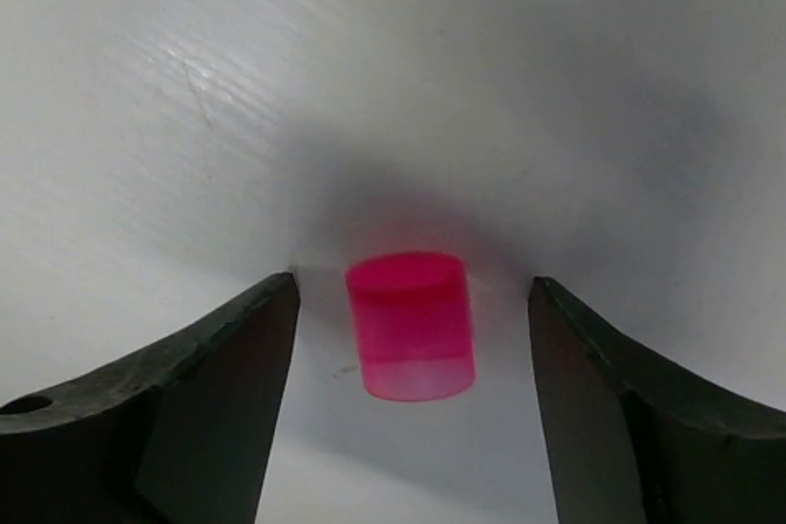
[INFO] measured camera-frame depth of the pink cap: 5 inches
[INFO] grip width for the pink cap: 1 inch
